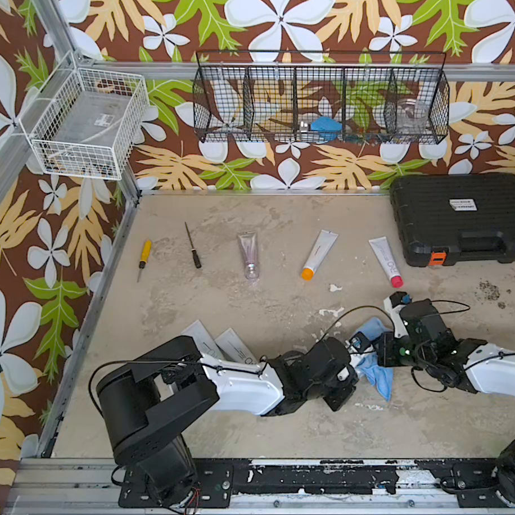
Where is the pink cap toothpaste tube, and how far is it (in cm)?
(380, 245), 110.1 cm
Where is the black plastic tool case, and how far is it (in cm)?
(448, 218), 110.2 cm
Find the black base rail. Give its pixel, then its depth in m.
(143, 484), 0.755 m
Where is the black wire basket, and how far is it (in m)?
(260, 97), 1.000 m
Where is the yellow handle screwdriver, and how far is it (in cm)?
(147, 247), 110.3 cm
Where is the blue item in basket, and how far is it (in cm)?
(327, 127), 96.3 cm
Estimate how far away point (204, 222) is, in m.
1.165
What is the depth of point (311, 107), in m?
1.011
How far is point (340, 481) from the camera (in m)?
0.766
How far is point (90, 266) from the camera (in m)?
1.035
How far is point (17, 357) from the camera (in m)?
0.769
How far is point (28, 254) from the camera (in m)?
0.803
